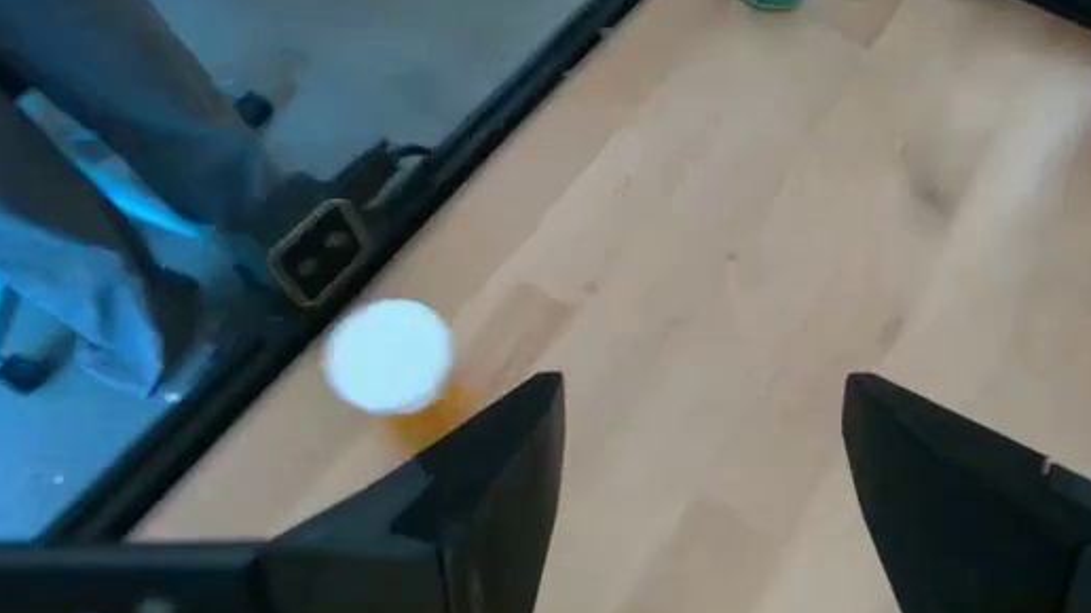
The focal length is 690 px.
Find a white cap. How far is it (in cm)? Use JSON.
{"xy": [392, 345], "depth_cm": 25.5}
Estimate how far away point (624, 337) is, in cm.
33.4
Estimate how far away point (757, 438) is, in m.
0.31
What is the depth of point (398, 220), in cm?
34.9
